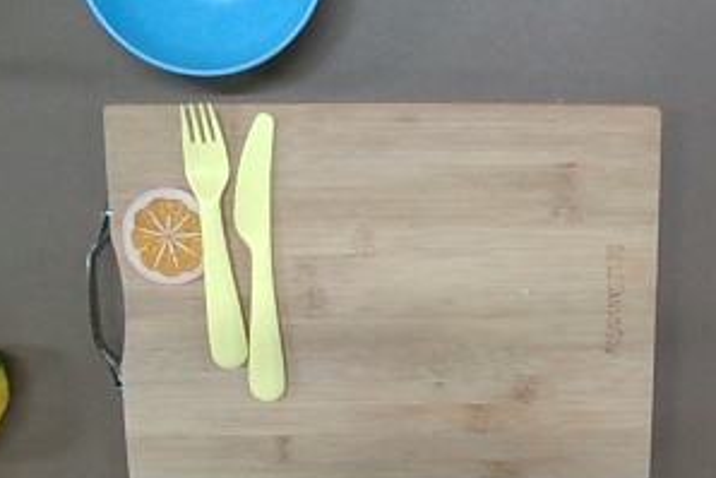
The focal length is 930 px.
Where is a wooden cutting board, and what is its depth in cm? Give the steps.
Location: (467, 248)
Edge pixels: (123, 295), (654, 295)
Apparent size = 654 − 123 = 531 px
True size ≈ 32.1 cm
Distance = focal length × true size ÷ apparent size = 930 × 32.1 ÷ 531 = 56.2 cm
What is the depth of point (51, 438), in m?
0.582
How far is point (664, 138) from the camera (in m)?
0.569
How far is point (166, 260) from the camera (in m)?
0.552
